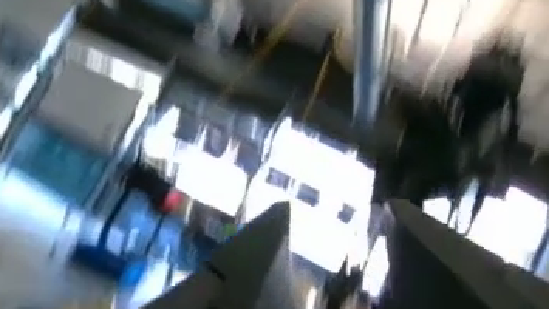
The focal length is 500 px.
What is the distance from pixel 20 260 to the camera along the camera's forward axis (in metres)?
3.01

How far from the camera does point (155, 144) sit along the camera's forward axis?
3.65m

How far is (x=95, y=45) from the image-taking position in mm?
3697

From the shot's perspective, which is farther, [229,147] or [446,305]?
[229,147]

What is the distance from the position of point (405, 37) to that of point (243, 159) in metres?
1.42

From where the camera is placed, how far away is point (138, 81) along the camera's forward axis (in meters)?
3.72

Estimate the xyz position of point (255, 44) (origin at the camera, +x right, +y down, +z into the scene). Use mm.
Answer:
(-143, -867, 3903)

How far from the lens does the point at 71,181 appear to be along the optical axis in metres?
3.55

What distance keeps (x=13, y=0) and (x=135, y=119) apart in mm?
1143

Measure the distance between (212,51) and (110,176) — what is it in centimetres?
119.7

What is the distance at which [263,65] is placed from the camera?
3.87 metres

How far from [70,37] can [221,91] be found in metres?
1.16

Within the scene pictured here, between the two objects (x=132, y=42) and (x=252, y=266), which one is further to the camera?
(x=132, y=42)

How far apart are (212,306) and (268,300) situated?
1.1 centimetres

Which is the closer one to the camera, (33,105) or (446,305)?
(446,305)

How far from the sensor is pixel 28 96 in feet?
11.65

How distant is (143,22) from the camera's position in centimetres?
379.2

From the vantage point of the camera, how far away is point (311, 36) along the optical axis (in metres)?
3.96

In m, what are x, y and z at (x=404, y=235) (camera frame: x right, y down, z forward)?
(0.024, 0.015, 0.090)

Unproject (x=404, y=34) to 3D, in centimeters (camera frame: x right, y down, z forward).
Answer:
(82.7, -76.3, 313.5)

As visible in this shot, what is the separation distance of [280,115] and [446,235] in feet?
12.21
